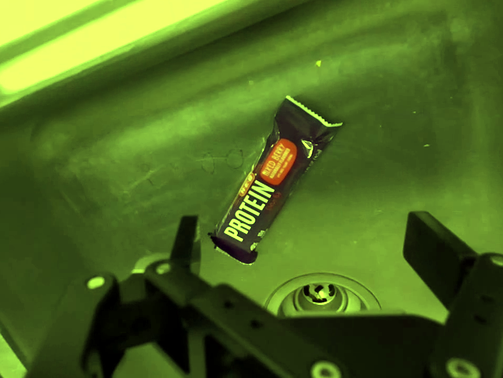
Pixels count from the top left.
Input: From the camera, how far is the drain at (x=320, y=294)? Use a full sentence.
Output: The picture puts the drain at (x=320, y=294) at a depth of 37 cm.
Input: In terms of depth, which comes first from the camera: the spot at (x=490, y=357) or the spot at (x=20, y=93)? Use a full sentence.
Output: Between the spot at (x=490, y=357) and the spot at (x=20, y=93), the one more in the foreground is the spot at (x=490, y=357).
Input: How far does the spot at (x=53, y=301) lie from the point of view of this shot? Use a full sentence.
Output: The camera's distance to the spot at (x=53, y=301) comes out to 29 cm.
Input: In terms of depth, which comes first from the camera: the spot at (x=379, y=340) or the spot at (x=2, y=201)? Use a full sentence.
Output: Comparing the spot at (x=379, y=340) with the spot at (x=2, y=201), the nearer to the camera is the spot at (x=379, y=340).
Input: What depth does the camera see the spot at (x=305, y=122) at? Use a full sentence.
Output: The camera sees the spot at (x=305, y=122) at a depth of 28 cm.
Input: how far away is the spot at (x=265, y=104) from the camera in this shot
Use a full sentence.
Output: The estimated depth of the spot at (x=265, y=104) from the camera is 30 cm.
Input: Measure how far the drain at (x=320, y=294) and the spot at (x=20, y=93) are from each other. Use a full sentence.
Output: The direct distance between the drain at (x=320, y=294) and the spot at (x=20, y=93) works out to 30 cm.
